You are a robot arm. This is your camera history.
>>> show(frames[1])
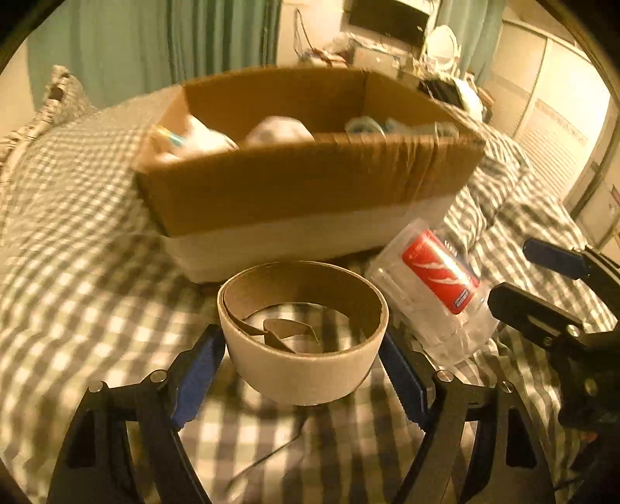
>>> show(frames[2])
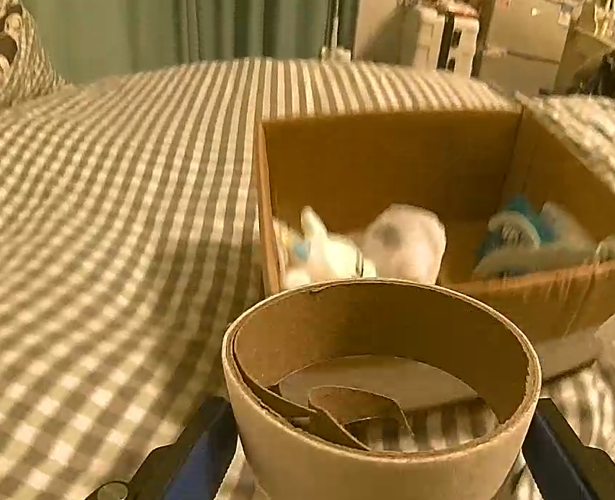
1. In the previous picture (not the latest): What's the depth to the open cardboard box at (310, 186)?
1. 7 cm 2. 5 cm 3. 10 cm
3. 10 cm
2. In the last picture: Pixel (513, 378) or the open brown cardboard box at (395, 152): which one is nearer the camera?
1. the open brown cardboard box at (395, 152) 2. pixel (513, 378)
2. pixel (513, 378)
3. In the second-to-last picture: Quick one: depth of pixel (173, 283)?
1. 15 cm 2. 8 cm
1. 15 cm
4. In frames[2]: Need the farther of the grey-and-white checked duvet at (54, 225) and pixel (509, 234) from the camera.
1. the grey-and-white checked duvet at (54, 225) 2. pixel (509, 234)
1. the grey-and-white checked duvet at (54, 225)
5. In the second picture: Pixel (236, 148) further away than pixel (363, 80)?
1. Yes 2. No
2. No
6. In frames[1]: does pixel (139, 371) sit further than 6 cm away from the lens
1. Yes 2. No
1. Yes
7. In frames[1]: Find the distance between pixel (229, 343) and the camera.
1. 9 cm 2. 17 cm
1. 9 cm
